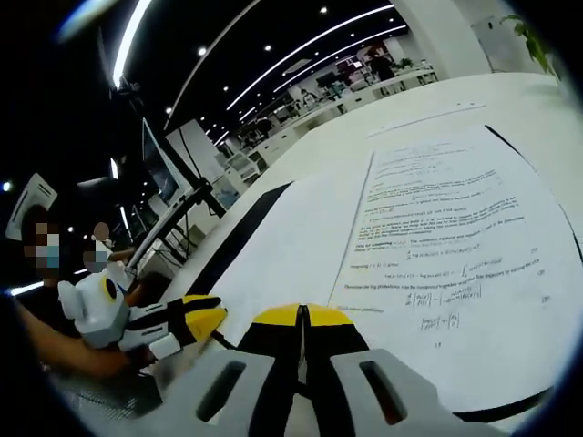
The photo places the point at [203, 256] at a depth of 15.2 inches.
The photo places the point at [223, 157] at a depth of 142.5 inches.
The photo places the point at [424, 128] at a depth of 9.8 inches.
The photo places the point at [303, 125] at a depth of 101.6 inches.
